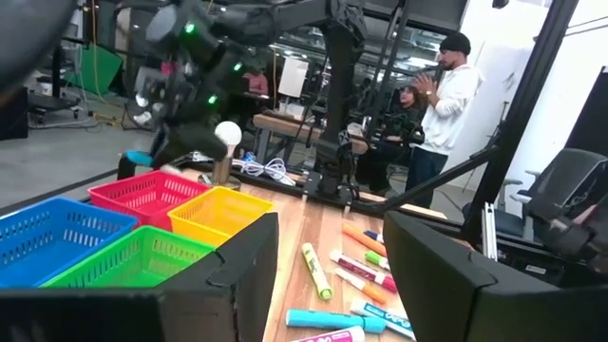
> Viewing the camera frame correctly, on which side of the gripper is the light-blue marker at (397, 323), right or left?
Right
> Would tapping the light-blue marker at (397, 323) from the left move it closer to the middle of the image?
No
